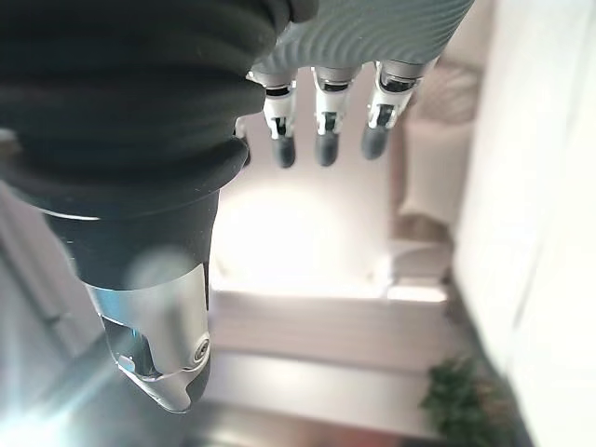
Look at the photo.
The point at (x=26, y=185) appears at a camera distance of 4 cm.
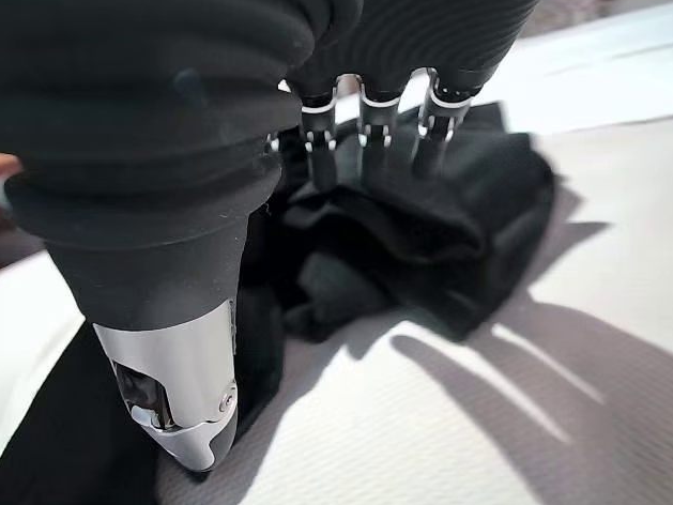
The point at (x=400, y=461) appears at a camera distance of 14 cm.
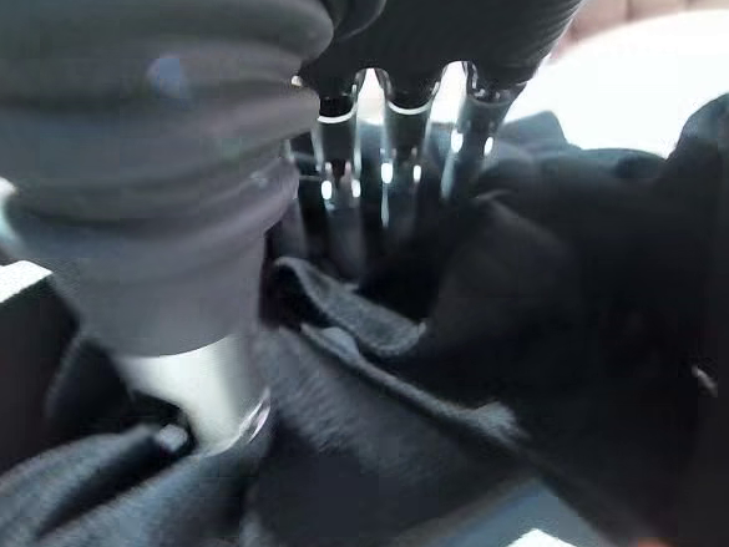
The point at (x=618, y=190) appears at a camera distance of 11 cm.
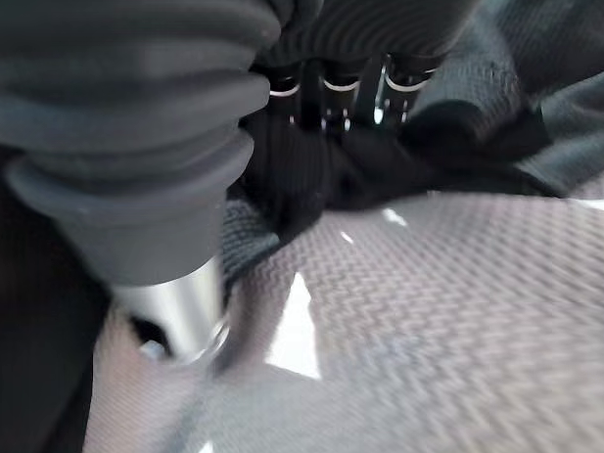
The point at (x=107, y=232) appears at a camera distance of 6 cm.
